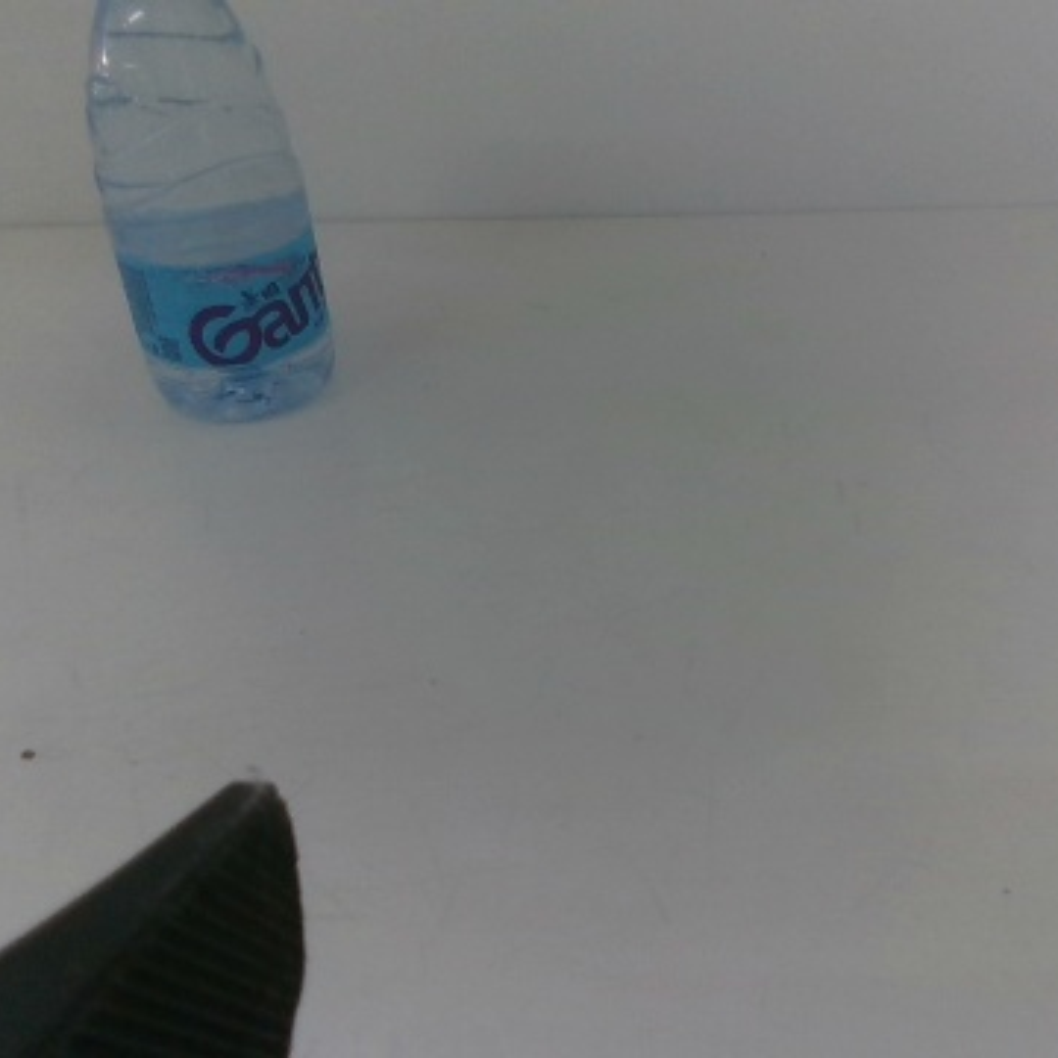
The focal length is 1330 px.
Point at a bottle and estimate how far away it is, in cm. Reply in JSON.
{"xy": [198, 166], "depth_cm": 42.5}
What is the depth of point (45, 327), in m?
0.525
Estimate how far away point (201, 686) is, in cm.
35.5
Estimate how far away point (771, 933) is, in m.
0.289
